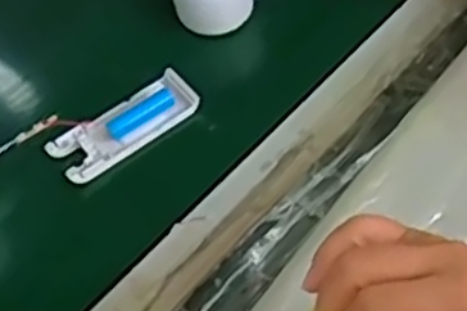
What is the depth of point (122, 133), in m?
0.565
